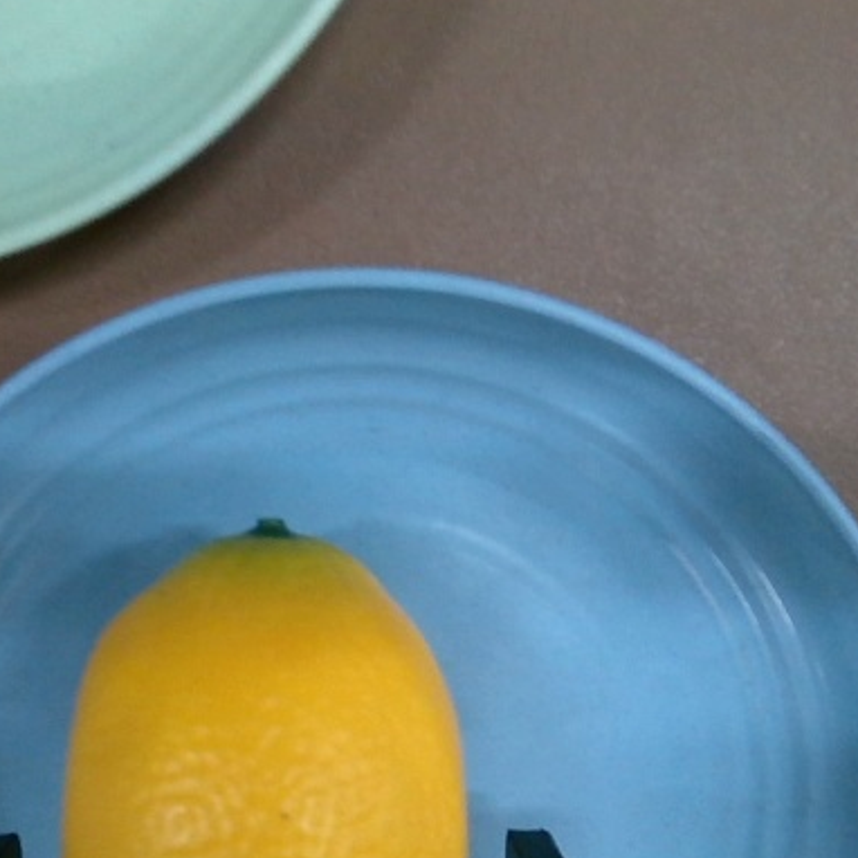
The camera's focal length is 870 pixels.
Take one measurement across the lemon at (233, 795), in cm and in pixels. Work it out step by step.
Physical span ≈ 5.6 cm
Opposite edges: (68, 795), (463, 795)
Span in pixels = 463 − 68 = 395 px
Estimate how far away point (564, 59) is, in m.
0.152
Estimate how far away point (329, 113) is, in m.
0.154
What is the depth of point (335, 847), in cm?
11.2
